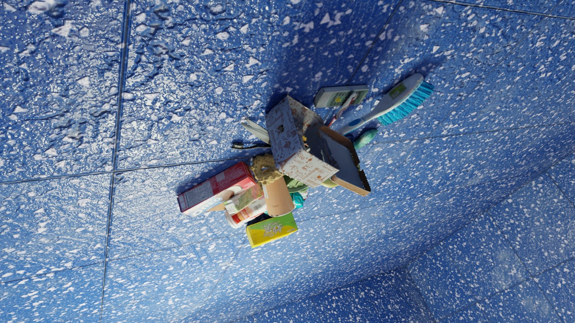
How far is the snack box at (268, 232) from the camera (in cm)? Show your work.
Edge pixels: (247, 238), (295, 221)
Real size parallel to the image plane ≈ 17.3 cm
Size in pixels = √((295 − 247)² + (238 − 221)²) = 51 px
Focal length ≈ 410 px
Depth = focal length × real size ÷ size in pixels = 410 × 17.3 ÷ 51 = 139.1 cm
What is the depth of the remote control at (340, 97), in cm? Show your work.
Edge pixels: (314, 97), (367, 93)
Real size parallel to the image plane ≈ 12.6 cm
Size in pixels = √((367 − 314)² + (97 − 93)²) = 53 px
Depth = focal length × real size ÷ size in pixels = 410 × 12.6 ÷ 53 = 97.5 cm
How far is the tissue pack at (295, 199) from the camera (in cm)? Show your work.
Edge pixels: (264, 213), (304, 199)
Real size parallel to the image plane ≈ 13.8 cm
Size in pixels = √((304 − 264)² + (213 − 199)²) = 42 px
Depth = focal length × real size ÷ size in pixels = 410 × 13.8 ÷ 42 = 134.7 cm
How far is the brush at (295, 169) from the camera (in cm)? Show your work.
Edge pixels: (249, 168), (338, 169)
Real size parallel to the image plane ≈ 23.3 cm
Size in pixels = √((338 − 249)² + (169 − 168)²) = 89 px
Depth = focal length × real size ÷ size in pixels = 410 × 23.3 ÷ 89 = 107.3 cm
